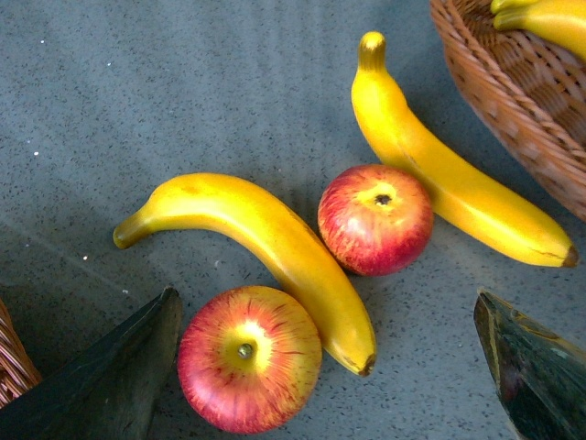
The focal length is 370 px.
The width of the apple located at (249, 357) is 2.7 inches.
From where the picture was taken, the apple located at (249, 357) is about 6.9 inches away.
